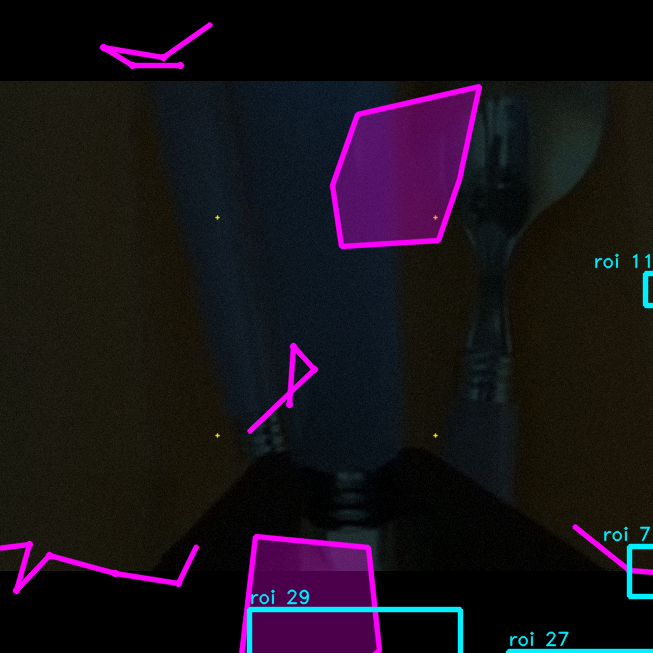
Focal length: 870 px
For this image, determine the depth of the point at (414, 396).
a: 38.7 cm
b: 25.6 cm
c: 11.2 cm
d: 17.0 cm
d
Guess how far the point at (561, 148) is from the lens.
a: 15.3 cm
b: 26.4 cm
a
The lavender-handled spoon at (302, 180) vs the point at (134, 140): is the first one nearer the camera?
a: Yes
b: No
a
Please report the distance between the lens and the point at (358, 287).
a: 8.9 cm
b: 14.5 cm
a
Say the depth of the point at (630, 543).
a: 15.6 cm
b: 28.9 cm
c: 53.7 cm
a
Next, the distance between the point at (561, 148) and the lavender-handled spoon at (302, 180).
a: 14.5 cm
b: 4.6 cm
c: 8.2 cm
c
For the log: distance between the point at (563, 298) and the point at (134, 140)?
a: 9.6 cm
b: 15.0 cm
a
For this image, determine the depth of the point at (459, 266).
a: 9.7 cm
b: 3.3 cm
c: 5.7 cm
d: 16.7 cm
d
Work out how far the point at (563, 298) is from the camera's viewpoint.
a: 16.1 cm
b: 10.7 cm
a
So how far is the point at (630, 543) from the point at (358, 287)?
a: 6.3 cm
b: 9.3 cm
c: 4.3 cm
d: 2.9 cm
b
